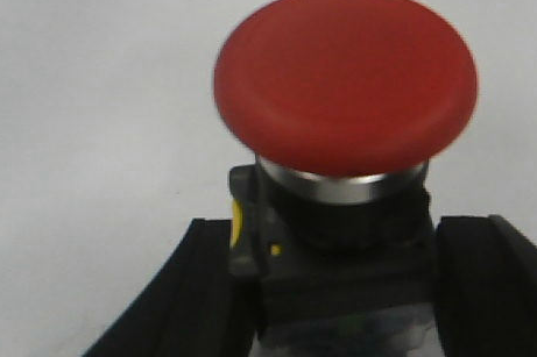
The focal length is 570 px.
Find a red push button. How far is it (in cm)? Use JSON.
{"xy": [343, 80], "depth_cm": 8.1}
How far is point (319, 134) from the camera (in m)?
0.074
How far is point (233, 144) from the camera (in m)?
0.168
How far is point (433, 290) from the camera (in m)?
0.102
